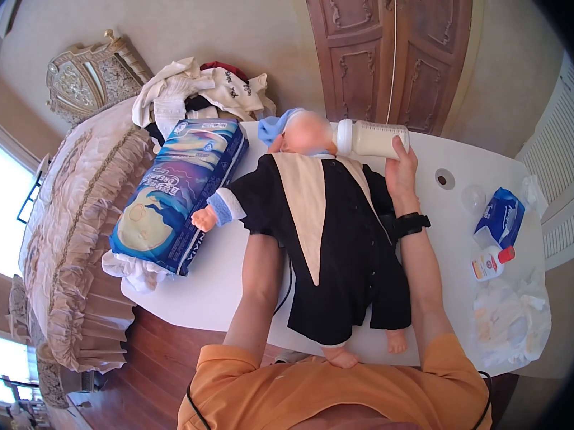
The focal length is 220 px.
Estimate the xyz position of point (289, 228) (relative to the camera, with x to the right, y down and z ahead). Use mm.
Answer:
(3, 21, 341)

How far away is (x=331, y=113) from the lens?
136.1 cm

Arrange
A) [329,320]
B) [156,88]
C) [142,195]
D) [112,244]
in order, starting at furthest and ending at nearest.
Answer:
1. [156,88]
2. [142,195]
3. [112,244]
4. [329,320]

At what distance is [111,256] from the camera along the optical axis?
35.1 cm

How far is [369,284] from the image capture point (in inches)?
12.26

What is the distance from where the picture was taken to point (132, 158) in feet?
3.547

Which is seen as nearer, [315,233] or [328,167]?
[315,233]

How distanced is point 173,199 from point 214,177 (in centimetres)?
10.1

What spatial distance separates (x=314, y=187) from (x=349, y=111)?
3.832ft

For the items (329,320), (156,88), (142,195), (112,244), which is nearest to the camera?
(329,320)

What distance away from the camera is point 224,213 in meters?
0.329

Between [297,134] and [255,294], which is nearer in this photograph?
[255,294]

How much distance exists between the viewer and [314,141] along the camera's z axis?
408mm

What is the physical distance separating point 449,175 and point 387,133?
9.93 inches

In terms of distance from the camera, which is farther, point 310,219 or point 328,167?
point 328,167

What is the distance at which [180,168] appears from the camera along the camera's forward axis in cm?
43.4

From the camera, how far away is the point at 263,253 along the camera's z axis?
38.6 centimetres

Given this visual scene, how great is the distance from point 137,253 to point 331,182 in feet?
1.249

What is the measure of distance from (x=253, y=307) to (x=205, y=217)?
0.159m

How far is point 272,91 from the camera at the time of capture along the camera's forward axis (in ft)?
4.153

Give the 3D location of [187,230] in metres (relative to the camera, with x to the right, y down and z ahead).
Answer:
(-0.198, 0.032, 0.409)

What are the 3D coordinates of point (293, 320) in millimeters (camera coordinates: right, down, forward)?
(15, 186, 357)

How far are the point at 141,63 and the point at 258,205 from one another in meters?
1.504
